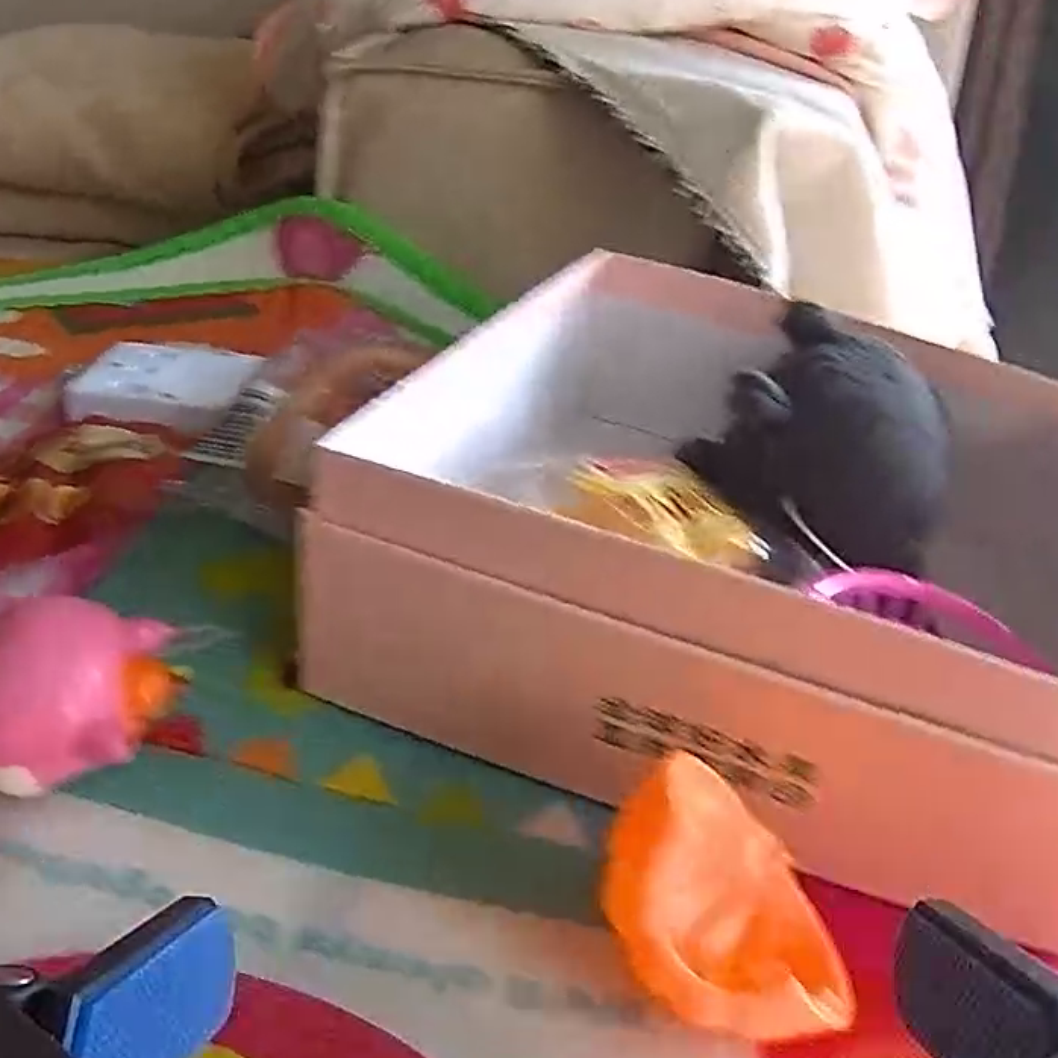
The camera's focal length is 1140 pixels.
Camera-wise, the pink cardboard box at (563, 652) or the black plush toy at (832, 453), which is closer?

pink cardboard box

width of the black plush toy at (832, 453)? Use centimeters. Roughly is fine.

7

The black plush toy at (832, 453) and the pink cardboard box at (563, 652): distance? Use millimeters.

116

